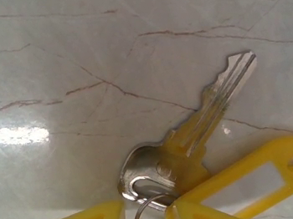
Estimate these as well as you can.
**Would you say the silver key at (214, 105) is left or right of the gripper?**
right

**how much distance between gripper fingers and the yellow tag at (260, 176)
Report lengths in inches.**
1.4 in

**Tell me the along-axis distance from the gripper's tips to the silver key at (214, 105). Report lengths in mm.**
8 mm

